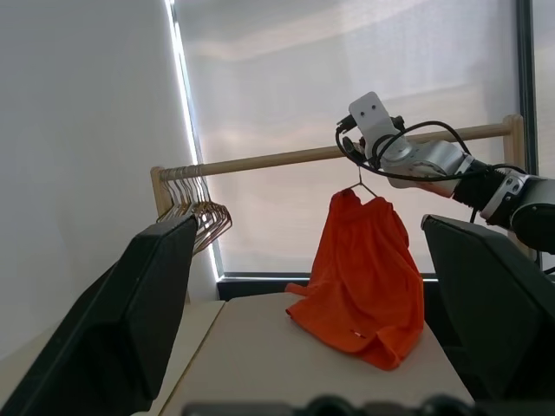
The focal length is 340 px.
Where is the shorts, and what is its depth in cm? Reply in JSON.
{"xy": [362, 269], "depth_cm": 65.7}
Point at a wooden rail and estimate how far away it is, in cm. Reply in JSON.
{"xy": [286, 158], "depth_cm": 75.1}
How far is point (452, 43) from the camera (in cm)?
123.5
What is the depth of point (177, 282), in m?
0.09
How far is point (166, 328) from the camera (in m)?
0.08
